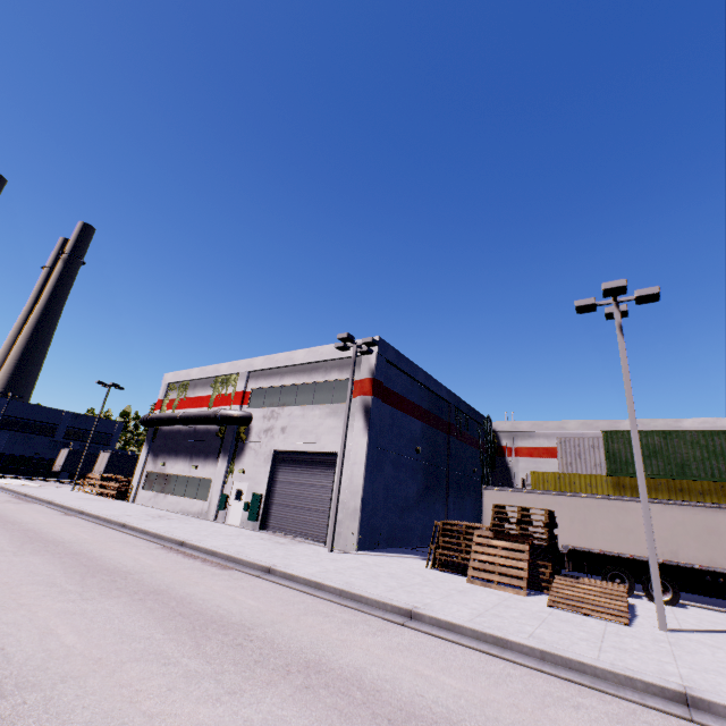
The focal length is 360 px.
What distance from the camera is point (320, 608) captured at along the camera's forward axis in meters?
8.91

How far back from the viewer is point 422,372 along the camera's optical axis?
2466cm

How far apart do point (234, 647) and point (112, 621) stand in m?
2.50

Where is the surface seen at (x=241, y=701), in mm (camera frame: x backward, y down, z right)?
(-4777, 4456, -1605)

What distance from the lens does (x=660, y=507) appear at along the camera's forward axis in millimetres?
16531

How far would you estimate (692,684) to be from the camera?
20.6 feet

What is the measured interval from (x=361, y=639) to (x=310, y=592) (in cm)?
310

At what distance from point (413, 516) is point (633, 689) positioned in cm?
1622

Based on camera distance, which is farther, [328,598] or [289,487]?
[289,487]

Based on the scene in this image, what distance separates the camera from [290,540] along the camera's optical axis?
1775 cm

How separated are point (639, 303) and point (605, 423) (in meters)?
23.4

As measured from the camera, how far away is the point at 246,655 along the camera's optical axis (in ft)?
19.9

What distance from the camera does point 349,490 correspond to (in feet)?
59.3

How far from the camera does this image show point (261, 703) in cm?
478

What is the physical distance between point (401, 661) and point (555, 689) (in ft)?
8.54

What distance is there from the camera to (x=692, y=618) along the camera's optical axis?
442 inches

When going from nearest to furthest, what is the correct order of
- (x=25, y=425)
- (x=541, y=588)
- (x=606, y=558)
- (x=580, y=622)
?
(x=580, y=622) → (x=541, y=588) → (x=606, y=558) → (x=25, y=425)

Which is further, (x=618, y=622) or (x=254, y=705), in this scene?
(x=618, y=622)

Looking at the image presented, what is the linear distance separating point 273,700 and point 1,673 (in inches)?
142

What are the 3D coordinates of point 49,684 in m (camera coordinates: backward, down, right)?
(-4.66, 4.13, -4.03)

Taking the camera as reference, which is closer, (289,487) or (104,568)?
(104,568)

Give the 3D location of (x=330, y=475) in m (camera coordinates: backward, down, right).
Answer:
(-19.66, 6.11, -1.75)

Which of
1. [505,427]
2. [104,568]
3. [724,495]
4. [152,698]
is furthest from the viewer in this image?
[505,427]
